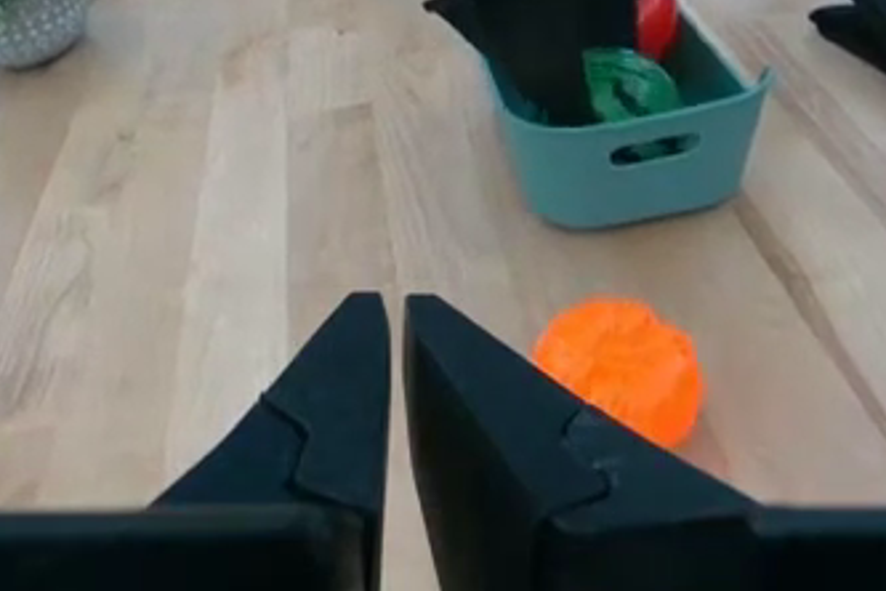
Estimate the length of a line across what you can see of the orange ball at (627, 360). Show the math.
Actual span: about 4.9 cm
Edge pixels: (556, 317), (699, 404)
Span in the image = sqrt((699 - 556)^2 + (404 - 317)^2) = 167 px
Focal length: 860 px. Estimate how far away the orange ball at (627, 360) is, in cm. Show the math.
Distance from the camera = focal length * actual span / span in the image = 860 * 4.9 / 167 = 25.2 cm
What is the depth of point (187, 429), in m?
0.323
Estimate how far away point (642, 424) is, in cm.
25.1
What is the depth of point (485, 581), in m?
0.073
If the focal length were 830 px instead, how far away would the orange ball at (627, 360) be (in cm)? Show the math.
Distance from the camera = focal length * actual span / span in the image = 830 * 4.9 / 167 = 24.4 cm
